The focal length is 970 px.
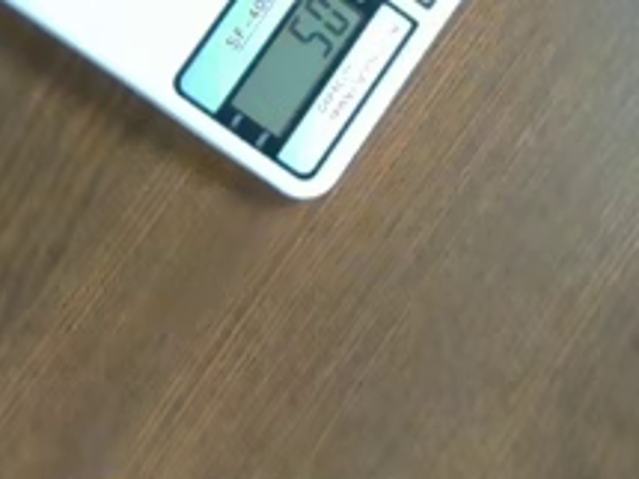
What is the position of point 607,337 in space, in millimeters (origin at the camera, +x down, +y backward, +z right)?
(36, -344, 106)

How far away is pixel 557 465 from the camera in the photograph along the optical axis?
1.119ft

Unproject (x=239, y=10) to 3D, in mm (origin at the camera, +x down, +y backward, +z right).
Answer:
(-75, -324, -26)

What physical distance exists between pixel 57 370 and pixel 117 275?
38 mm

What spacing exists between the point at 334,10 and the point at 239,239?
0.085 meters

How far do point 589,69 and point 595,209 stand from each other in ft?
0.170

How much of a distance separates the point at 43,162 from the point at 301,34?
99 mm

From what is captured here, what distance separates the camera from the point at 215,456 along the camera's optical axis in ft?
1.104

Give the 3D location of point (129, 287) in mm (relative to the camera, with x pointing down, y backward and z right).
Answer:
(16, -339, -64)

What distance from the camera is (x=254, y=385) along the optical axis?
339 millimetres

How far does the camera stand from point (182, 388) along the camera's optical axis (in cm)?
33.8

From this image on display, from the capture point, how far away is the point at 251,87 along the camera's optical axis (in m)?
0.325

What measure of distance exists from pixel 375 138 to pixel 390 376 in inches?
3.33

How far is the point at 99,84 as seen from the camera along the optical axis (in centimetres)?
34.3

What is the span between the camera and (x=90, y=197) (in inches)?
13.40

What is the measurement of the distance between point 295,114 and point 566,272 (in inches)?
4.43

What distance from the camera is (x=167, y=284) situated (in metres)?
0.340

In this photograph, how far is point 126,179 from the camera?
13.43 inches
